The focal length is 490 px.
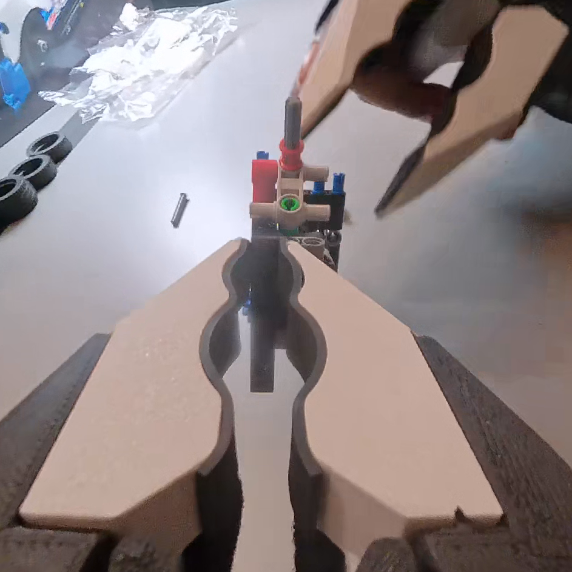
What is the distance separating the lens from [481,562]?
60 millimetres

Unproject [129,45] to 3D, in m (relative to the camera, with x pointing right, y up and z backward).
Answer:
(-0.187, 0.285, -0.574)

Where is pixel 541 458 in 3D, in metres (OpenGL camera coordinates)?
(0.038, -0.025, -0.074)

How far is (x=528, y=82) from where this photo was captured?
0.603 feet

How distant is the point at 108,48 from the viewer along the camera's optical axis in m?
0.582

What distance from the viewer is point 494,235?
0.272 meters

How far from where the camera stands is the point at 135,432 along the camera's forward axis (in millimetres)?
75

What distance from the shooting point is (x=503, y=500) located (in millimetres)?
68

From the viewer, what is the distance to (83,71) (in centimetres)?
57.7

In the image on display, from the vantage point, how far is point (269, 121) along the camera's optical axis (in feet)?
1.380

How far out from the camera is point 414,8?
0.608 feet
